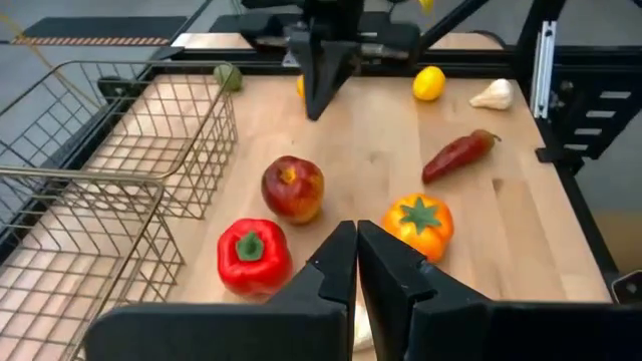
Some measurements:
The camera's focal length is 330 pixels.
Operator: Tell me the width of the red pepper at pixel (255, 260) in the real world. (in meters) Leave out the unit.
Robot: 0.071
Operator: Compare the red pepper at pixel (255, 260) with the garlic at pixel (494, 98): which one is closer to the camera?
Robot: red pepper
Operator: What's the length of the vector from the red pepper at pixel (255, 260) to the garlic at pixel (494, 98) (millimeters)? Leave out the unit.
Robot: 487
